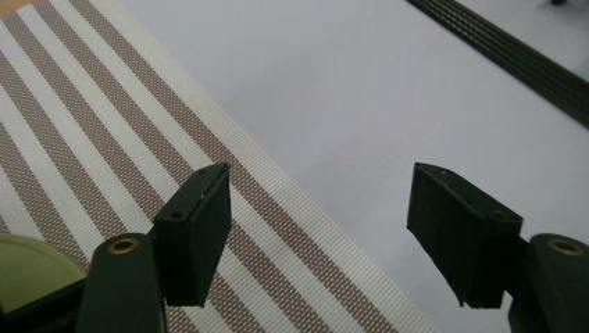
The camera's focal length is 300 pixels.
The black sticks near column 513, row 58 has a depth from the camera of 20.4 centimetres.
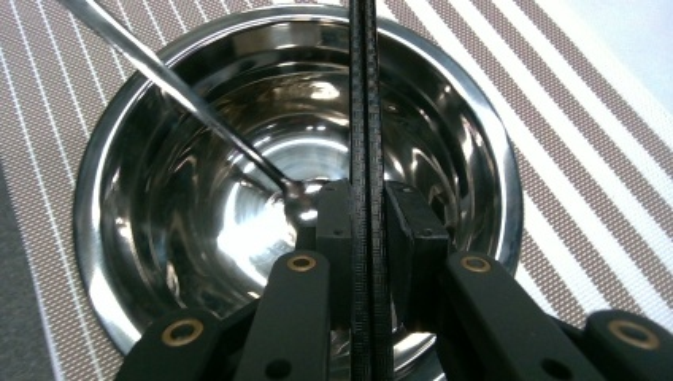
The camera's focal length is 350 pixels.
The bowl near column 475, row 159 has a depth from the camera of 11.6 centimetres.
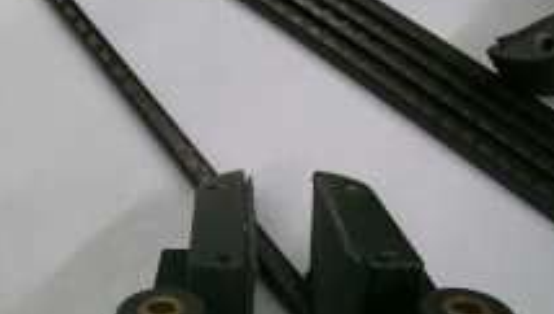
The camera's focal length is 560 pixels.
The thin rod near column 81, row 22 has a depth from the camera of 13.1 centimetres.
